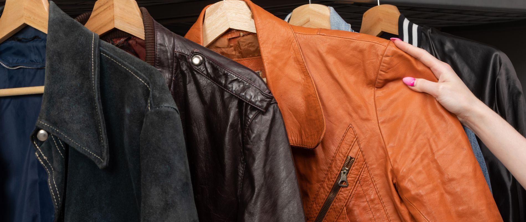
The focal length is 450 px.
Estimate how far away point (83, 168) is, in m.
0.543
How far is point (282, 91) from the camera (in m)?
0.650
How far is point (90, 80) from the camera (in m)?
0.520
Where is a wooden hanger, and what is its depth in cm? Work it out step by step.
Position in the image: (380, 20)
Edges: (359, 29), (399, 14)
Apparent size = sqrt((399 - 359)^2 + (29 - 14)^2) = 43 px
Actual size: about 7.8 cm
Distance = focal length * actual size / apparent size = 450 * 7.8 / 43 = 81.6 cm
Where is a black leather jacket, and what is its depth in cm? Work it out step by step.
Position in the image: (228, 132)
Edges: (145, 10), (275, 221)
Apparent size = sqrt((275 - 145)^2 + (221 - 10)^2) = 248 px
Actual size: about 32.3 cm
Distance = focal length * actual size / apparent size = 450 * 32.3 / 248 = 58.6 cm
